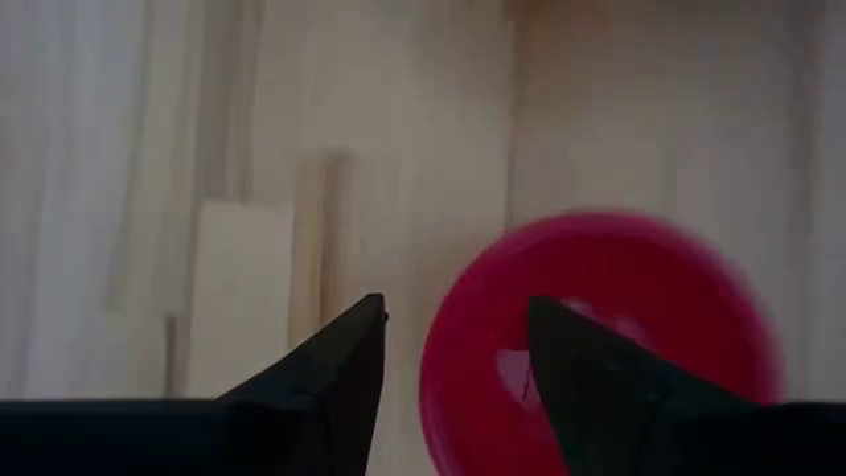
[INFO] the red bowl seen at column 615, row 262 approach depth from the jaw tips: 55 mm
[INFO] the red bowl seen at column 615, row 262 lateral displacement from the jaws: right by 62 mm
